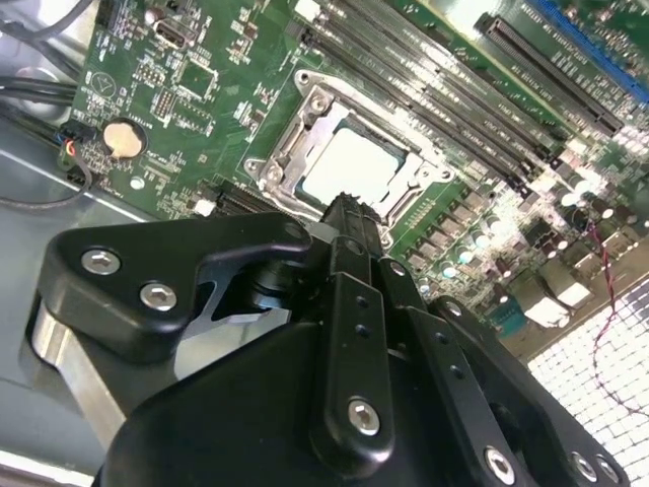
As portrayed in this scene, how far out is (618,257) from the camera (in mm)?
236

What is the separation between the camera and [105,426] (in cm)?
6.4

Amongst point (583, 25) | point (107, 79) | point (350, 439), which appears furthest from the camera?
point (107, 79)

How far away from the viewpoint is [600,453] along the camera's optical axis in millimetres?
82

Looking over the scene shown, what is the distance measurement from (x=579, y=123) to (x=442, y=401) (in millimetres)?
197

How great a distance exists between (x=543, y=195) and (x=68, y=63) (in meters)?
0.27

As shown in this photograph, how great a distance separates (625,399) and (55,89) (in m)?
0.34

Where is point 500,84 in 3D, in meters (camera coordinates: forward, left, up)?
(0.198, -0.088, 0.078)

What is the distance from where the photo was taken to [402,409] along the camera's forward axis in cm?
7.6

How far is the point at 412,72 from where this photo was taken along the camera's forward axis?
19.5cm

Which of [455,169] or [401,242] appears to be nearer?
[455,169]

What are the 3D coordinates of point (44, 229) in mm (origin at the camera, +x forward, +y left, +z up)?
(199, 139, 6)

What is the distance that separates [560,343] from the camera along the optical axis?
246 millimetres

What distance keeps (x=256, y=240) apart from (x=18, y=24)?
0.675 feet

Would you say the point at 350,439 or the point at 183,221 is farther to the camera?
the point at 183,221

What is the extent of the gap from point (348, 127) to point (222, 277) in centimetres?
13.7

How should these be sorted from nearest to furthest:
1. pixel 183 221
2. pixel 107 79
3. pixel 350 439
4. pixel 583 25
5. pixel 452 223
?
1. pixel 350 439
2. pixel 183 221
3. pixel 583 25
4. pixel 107 79
5. pixel 452 223

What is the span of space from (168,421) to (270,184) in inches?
7.22

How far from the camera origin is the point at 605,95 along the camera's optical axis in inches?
7.92

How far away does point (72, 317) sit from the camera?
67mm

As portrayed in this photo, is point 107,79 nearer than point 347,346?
No

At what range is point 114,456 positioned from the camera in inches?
1.99

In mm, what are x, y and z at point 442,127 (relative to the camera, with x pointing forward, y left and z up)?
(211, -63, 60)
